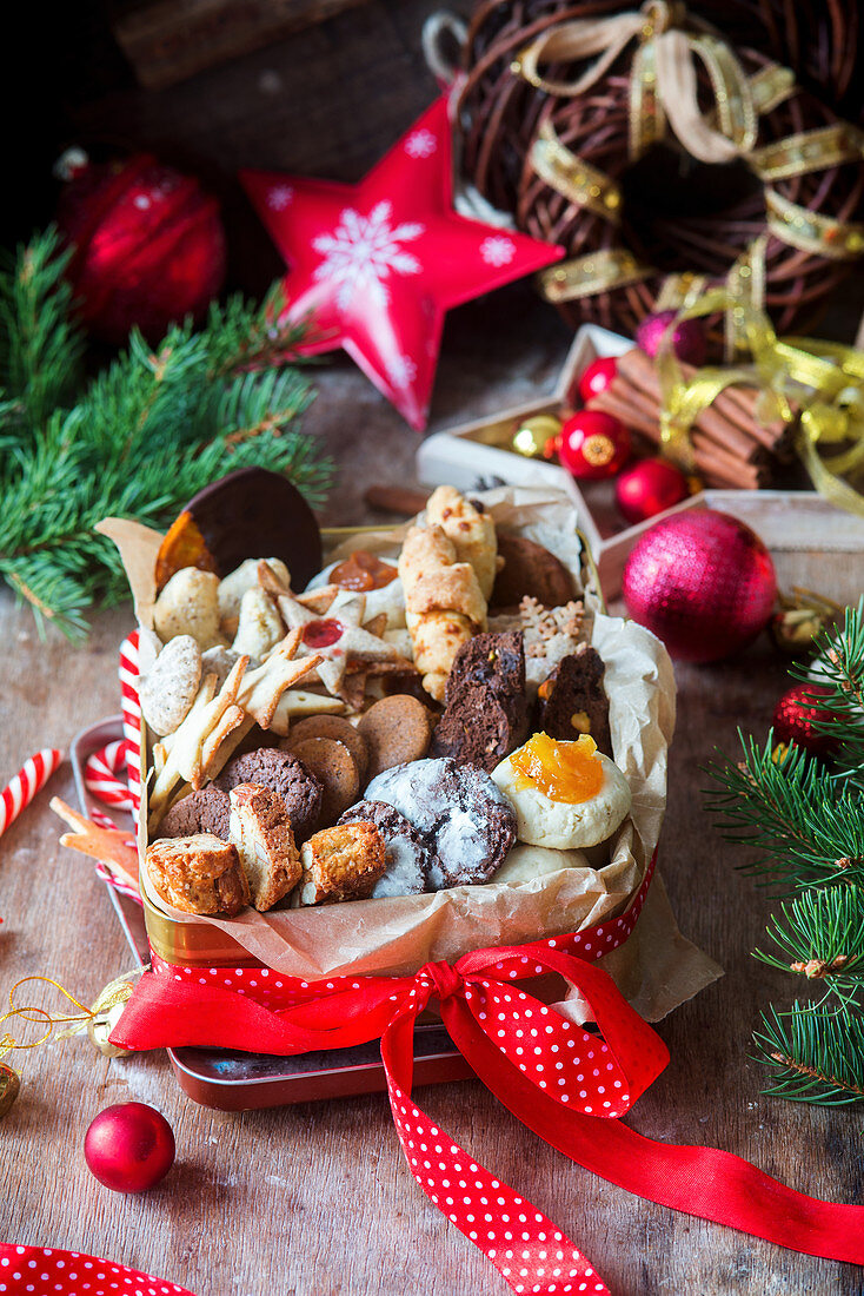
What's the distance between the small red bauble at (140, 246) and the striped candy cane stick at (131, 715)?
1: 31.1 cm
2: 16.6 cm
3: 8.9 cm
1: 31.1 cm

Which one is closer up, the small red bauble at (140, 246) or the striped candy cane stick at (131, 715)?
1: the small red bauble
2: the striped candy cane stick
2: the striped candy cane stick

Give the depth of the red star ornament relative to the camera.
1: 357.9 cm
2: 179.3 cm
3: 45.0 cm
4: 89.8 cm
4: 89.8 cm

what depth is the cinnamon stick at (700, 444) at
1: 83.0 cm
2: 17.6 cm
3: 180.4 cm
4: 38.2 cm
1: 83.0 cm

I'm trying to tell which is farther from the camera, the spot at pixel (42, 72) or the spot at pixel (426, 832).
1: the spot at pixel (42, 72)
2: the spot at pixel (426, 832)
1: the spot at pixel (42, 72)

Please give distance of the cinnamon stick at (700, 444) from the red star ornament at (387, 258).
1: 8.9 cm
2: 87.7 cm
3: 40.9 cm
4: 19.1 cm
4: 19.1 cm

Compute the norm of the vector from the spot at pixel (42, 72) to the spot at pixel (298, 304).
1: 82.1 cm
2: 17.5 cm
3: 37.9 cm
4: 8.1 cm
2: 17.5 cm

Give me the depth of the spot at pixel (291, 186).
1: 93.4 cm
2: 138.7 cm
1: 93.4 cm

